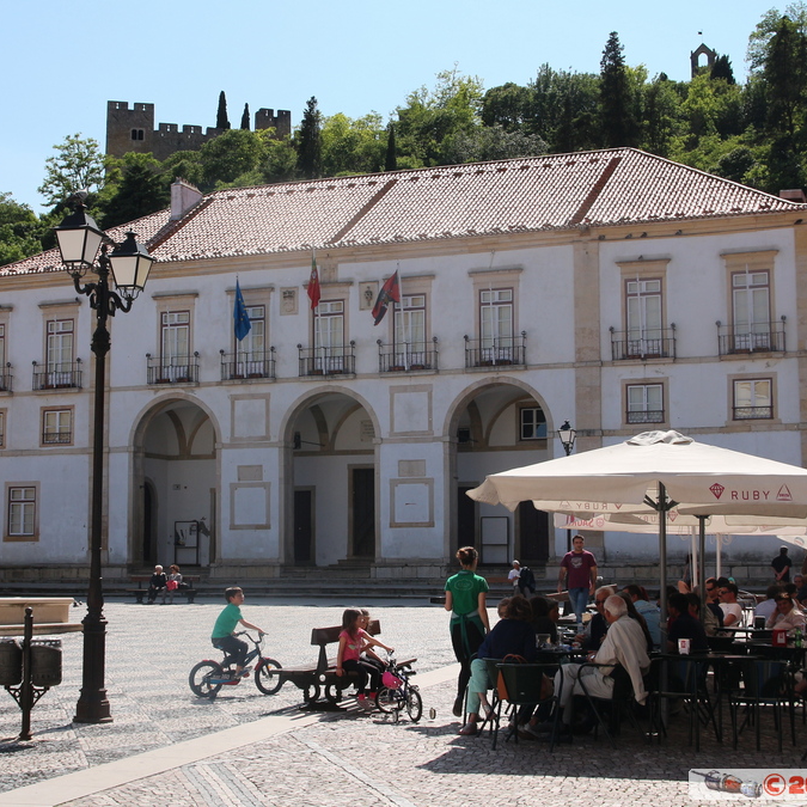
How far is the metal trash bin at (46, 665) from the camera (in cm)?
1063.3
